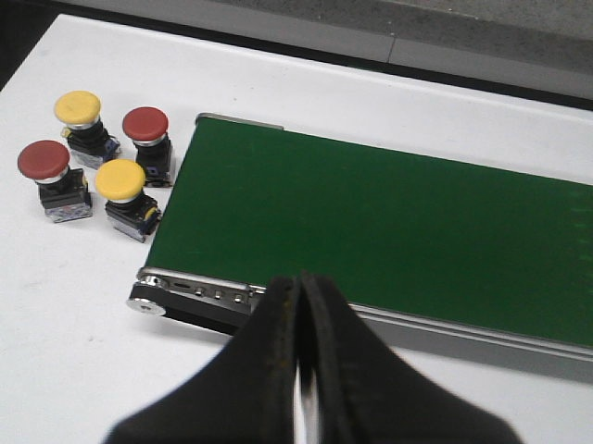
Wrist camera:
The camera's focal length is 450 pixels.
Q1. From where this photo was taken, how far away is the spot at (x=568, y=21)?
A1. The spot at (x=568, y=21) lies at roughly 0.484 m from the camera.

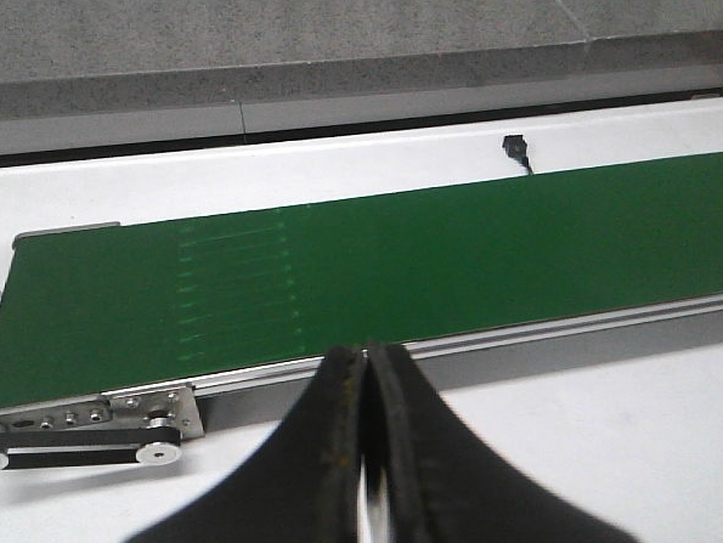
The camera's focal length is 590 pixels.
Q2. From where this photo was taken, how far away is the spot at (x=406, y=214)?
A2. The spot at (x=406, y=214) lies at roughly 0.481 m from the camera.

